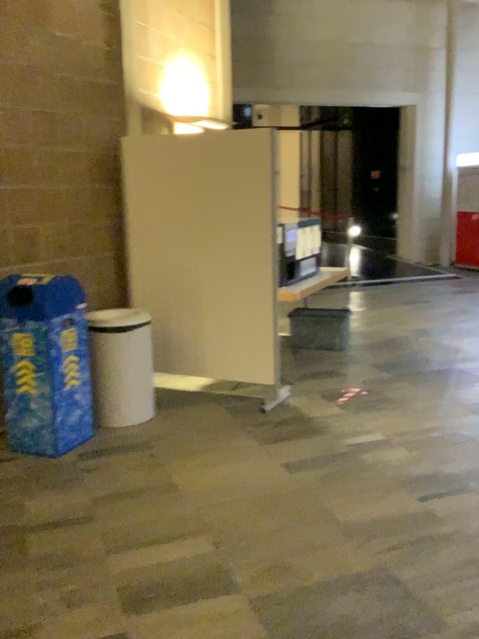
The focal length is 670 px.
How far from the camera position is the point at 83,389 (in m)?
4.15

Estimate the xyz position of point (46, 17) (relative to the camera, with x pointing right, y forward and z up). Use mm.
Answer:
(-1266, 4414, 1978)

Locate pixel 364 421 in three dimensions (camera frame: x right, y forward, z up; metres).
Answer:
(0.83, 4.48, -0.67)

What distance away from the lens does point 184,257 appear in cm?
490

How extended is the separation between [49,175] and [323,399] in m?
2.49

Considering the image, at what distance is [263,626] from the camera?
242 centimetres

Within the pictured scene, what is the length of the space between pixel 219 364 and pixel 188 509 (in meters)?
1.70

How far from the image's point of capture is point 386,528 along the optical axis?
3074 millimetres

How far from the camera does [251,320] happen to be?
481 cm

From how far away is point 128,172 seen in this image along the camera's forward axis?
493 cm

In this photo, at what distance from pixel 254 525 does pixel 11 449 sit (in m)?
1.69

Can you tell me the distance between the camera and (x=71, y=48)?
183 inches

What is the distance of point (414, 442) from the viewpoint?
4.06 m

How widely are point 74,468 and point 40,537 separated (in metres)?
0.80

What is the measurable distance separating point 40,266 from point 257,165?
1.63 m

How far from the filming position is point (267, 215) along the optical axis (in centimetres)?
470

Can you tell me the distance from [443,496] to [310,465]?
2.49 feet

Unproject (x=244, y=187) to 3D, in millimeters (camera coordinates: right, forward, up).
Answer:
(37, 4669, 914)
